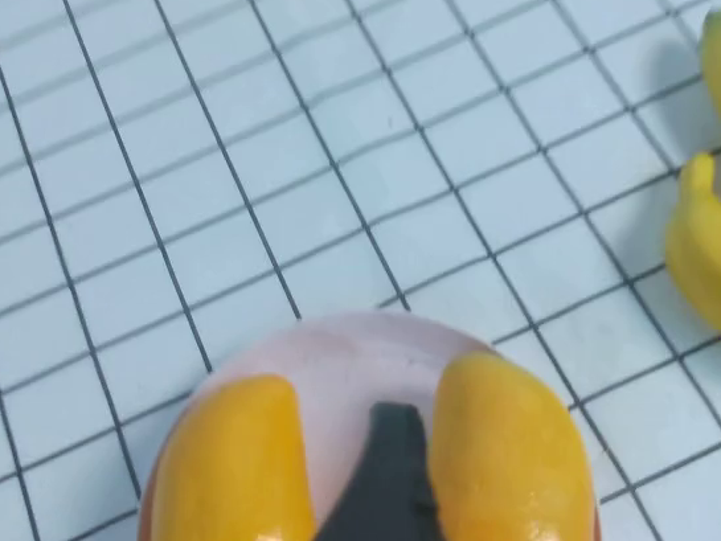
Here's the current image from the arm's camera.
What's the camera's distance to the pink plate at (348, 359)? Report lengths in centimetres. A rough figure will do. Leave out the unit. 36
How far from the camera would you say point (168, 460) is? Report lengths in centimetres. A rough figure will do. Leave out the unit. 32
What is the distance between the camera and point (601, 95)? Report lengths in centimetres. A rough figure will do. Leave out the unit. 41
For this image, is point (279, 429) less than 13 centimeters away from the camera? No.
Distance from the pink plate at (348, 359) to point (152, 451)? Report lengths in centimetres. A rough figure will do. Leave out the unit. 10
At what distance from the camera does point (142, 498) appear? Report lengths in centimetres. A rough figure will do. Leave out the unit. 35
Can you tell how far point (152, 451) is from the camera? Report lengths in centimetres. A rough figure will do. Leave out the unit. 36
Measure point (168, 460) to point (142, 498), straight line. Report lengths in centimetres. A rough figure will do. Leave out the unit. 4
